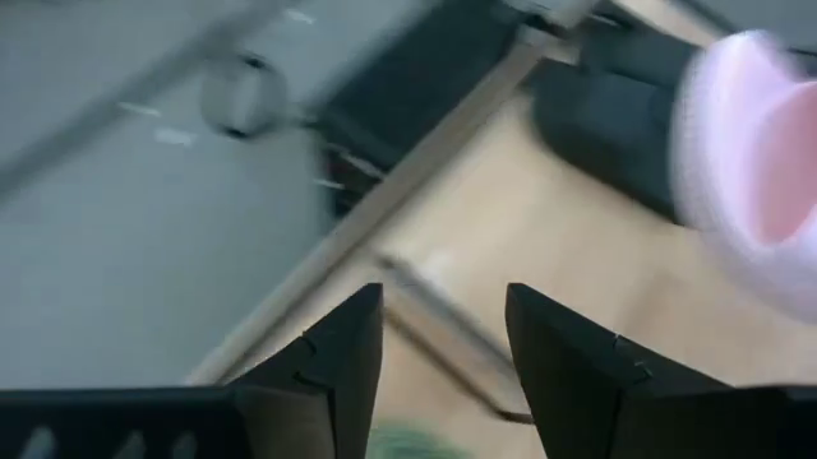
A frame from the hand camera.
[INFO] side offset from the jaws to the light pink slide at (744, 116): Right 5.4 in.
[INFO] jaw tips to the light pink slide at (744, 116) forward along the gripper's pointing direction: 3.6 in.
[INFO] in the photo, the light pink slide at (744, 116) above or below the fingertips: Above.
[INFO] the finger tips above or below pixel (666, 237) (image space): Below.
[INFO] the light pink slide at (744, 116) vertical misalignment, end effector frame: Up 1.7 in.
